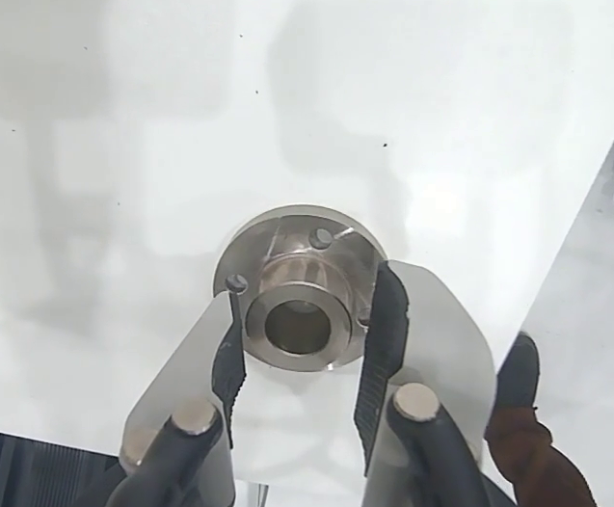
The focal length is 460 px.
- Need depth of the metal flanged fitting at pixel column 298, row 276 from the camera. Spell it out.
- Thirteen centimetres.
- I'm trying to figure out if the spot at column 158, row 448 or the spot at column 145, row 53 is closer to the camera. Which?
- The spot at column 158, row 448.
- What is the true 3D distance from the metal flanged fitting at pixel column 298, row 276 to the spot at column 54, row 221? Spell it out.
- Eight centimetres.
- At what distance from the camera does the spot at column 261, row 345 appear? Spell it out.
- Fourteen centimetres.
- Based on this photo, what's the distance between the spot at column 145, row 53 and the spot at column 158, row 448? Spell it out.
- Ten centimetres.
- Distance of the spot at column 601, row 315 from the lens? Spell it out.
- Eighty-two centimetres.
